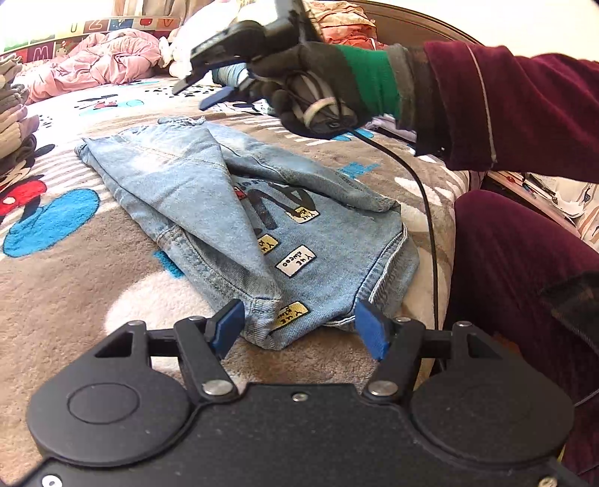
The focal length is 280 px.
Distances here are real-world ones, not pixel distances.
<question>need distance the spot at pixel (159, 71) to the spot at pixel (255, 147)
Tell me briefly.</question>
<answer>I'd say 1304 millimeters.</answer>
<question>Between the spot at pixel (102, 192) and the spot at pixel (492, 357), what's the distance? Tell me briefly.</question>
<answer>It comes to 315 millimeters.</answer>
<question>The spot at pixel (296, 372): more than 60 millimeters from the lens or not?</question>
<answer>yes</answer>
